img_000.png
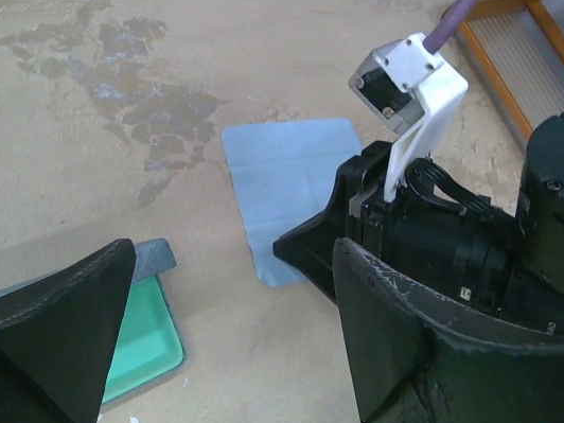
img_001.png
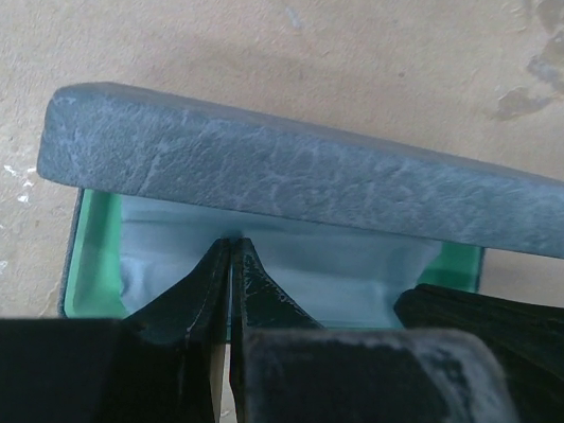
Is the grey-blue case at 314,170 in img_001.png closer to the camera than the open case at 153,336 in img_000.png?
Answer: Yes.
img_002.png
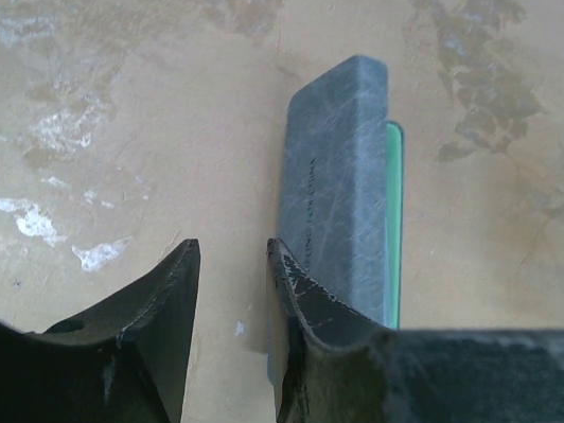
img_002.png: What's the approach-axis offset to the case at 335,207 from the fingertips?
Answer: 3.3 cm.
